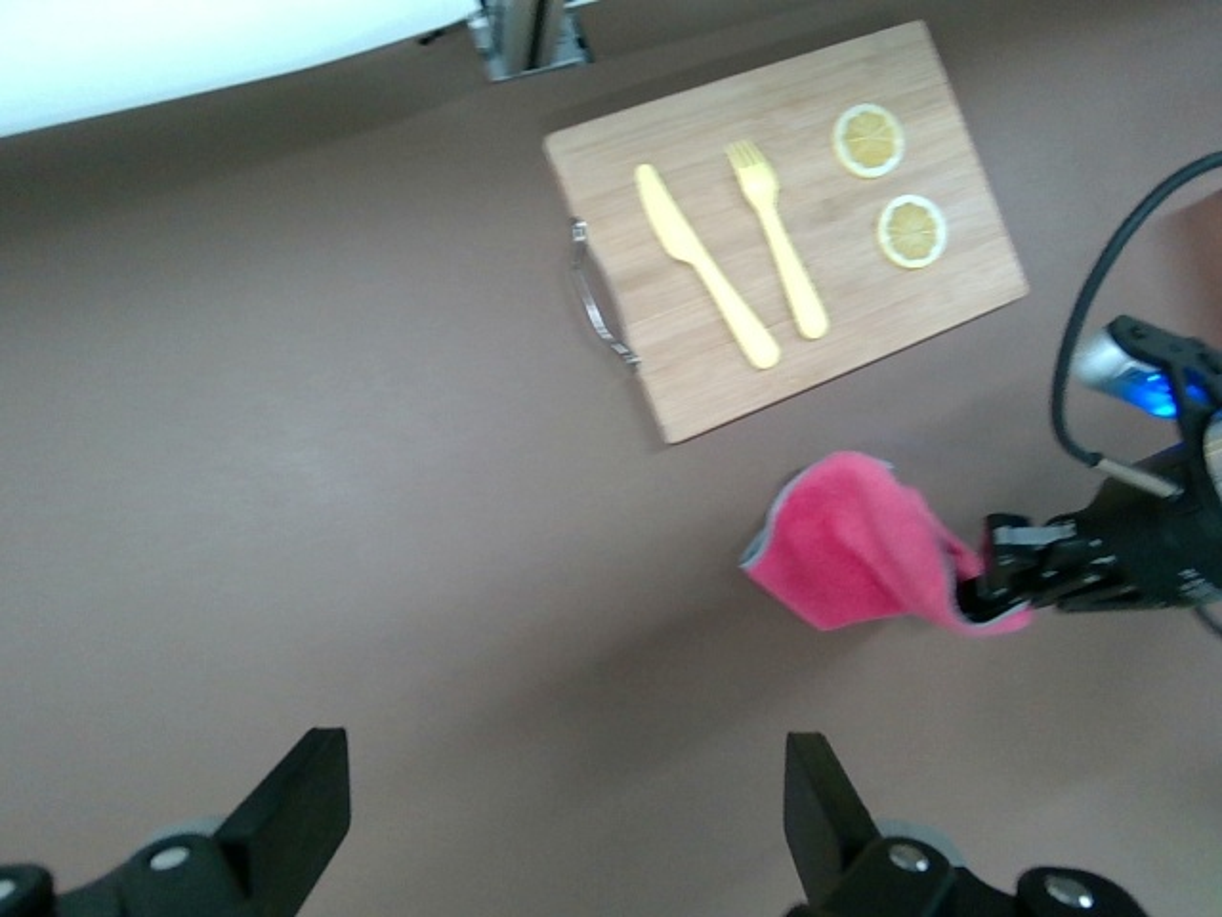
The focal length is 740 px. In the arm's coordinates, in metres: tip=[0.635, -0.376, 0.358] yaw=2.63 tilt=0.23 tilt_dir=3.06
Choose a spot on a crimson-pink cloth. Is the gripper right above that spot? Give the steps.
Crimson-pink cloth: pixel (854, 549)
Going straight down, the gripper lands at: (497, 559)
Gap right in the picture ~ 0.243 m
Gap up in the picture ~ 0.003 m
Picture right, in the arm's axes = (cos(yaw), sin(yaw)) = (cos(2.63), sin(2.63)) = (-0.872, 0.490)
Picture up, in the arm's axes = (-sin(yaw), cos(yaw)) = (-0.490, -0.872)
Move = gap right * picture right + gap up * picture up = 0.243 * (-0.872, 0.490) + 0.003 * (-0.490, -0.872) = (-0.213, 0.116) m
New position = tip + move = (0.635, -0.376) + (-0.213, 0.116) = (0.422, -0.260) m
Length of the move = sqrt((-0.213)**2 + 0.116**2) = 0.243 m
Lined up (within 0.02 m)? 0.243 >= 0.02, so no
